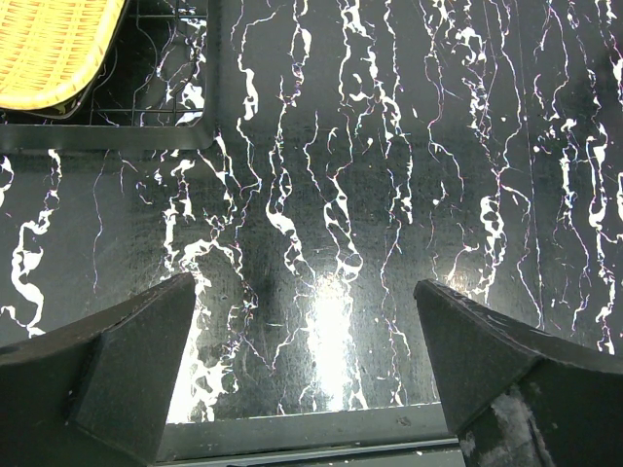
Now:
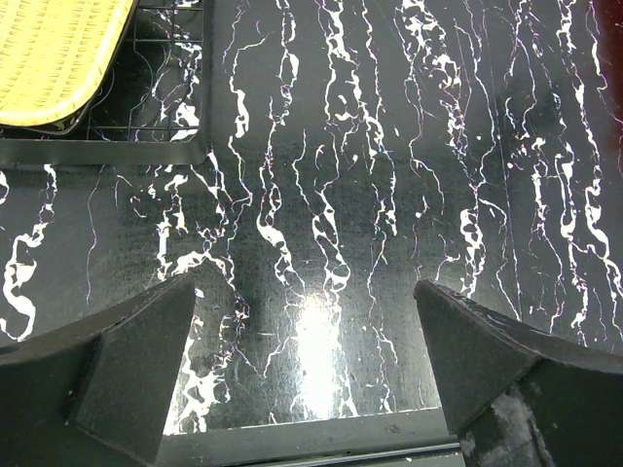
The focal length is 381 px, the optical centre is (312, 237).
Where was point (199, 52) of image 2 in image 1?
[205, 28]
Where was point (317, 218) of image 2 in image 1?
[329, 205]
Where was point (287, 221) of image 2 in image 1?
[298, 208]
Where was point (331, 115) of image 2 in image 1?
[345, 95]
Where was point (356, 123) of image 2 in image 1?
[372, 103]
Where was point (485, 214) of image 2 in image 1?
[507, 201]
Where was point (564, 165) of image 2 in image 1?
[595, 149]
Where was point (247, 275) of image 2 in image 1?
[256, 264]
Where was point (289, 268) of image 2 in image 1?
[299, 257]
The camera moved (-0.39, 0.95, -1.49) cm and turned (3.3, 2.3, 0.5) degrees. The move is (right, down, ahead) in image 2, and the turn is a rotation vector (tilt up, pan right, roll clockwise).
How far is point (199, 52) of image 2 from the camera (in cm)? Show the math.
Same point in image 1: (205, 28)
Lens distortion: small
With the camera's turn undone = (205, 28) rotated by (-3.3, -2.3, -0.5) degrees = (190, 54)
Parallax in x = 190 - 199 = -9 px, too small to triangulate
Depth by eye ≈ 38.9 cm
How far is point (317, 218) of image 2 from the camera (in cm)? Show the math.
Same point in image 1: (329, 205)
Lens distortion: small
With the camera's turn undone = (329, 205) rotated by (-3.3, -2.3, -0.5) degrees = (313, 227)
Parallax in y = 227 - 218 = 9 px, too small to triangulate
Depth by eye ≈ 38.3 cm
